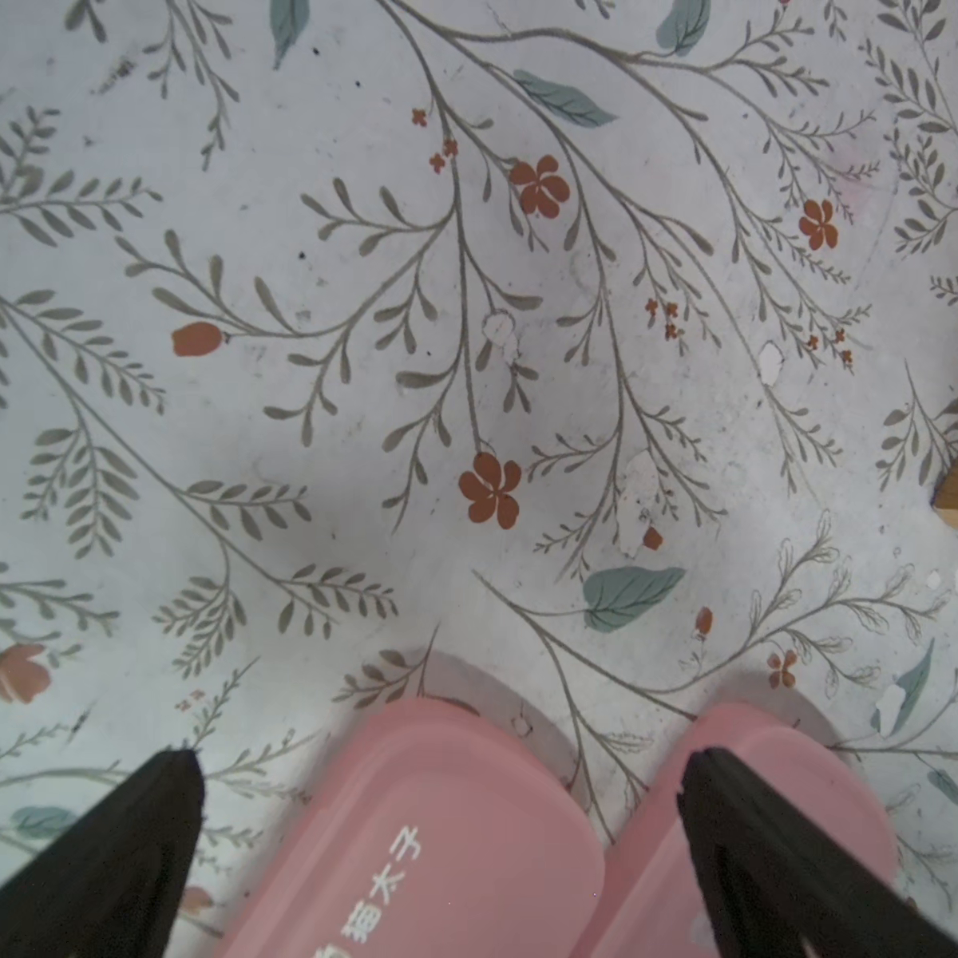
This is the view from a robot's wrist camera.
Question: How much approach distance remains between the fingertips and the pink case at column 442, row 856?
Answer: approx. 0.4 inches

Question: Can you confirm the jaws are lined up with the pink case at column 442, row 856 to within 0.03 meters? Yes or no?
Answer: no

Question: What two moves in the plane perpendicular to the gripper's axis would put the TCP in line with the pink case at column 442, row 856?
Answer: left: 0.1 inches, down: 1.6 inches

